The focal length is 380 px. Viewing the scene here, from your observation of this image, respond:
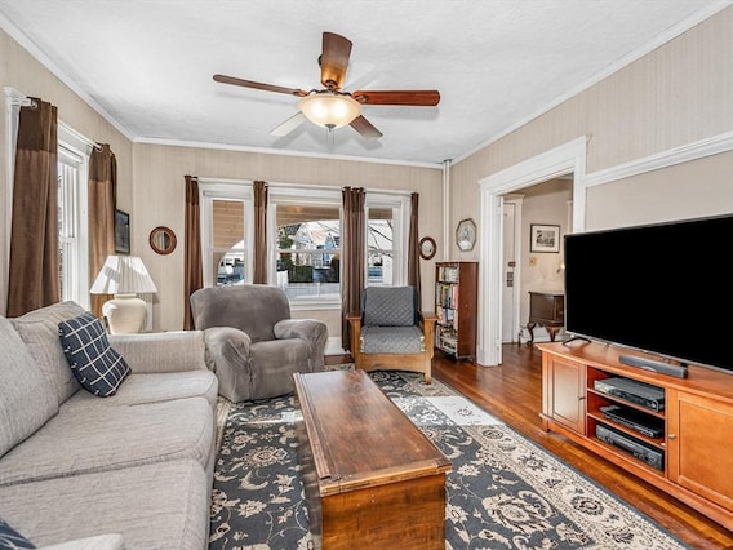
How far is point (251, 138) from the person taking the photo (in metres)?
4.30

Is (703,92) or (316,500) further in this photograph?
(703,92)

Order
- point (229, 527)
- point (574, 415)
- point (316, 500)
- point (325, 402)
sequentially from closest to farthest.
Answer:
1. point (316, 500)
2. point (229, 527)
3. point (325, 402)
4. point (574, 415)

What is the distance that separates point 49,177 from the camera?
2481mm

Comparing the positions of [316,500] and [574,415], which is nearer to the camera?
[316,500]

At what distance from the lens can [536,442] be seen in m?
2.50

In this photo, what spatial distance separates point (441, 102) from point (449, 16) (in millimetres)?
1174

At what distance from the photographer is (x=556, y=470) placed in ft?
7.03

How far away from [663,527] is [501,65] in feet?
9.29

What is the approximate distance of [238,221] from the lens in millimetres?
4766

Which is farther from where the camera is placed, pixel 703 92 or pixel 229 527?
pixel 703 92

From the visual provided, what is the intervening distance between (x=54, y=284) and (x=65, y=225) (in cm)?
92

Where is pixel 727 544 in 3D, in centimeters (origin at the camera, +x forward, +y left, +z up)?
(158, -153, -114)

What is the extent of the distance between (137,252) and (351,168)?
2.69 meters

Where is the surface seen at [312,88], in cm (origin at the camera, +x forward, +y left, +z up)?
(312, 43, 150)

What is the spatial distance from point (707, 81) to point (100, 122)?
4.57 meters

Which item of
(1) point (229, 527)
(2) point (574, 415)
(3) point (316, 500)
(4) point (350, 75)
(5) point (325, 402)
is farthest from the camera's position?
(4) point (350, 75)

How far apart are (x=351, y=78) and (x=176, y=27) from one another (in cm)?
117

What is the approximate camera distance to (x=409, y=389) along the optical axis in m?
3.58

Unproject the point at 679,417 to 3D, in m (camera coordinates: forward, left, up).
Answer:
(1.81, -1.52, -0.69)

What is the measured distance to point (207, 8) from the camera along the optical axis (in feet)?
7.13

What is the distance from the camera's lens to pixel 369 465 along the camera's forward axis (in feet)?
4.50

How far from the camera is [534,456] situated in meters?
2.30
